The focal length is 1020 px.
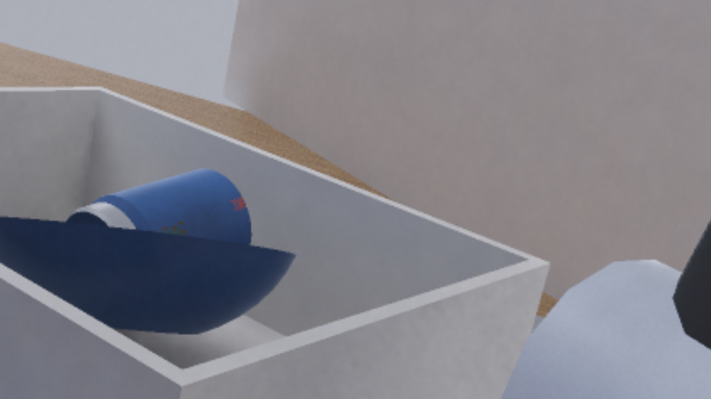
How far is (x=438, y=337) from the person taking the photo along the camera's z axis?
509 mm

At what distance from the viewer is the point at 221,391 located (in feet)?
1.231

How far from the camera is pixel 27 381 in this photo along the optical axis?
16.02 inches

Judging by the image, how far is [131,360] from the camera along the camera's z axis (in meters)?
0.369

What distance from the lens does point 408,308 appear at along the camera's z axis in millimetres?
477

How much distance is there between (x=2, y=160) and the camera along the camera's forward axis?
0.743 m

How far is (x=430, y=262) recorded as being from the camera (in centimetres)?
63.5
